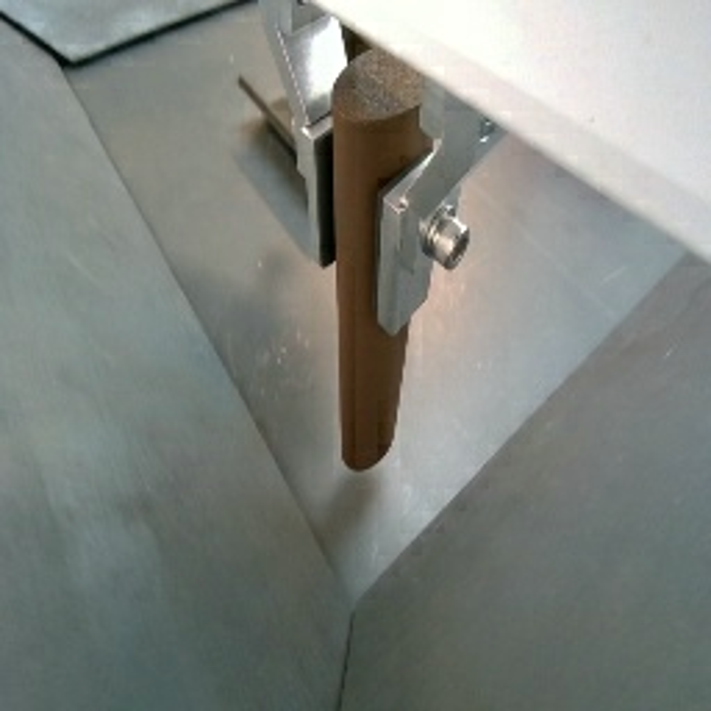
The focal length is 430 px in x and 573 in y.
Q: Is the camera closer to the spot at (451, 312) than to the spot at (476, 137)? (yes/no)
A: no
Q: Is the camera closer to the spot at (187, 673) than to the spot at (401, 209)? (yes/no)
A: no
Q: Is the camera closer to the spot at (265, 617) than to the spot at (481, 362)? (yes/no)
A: yes
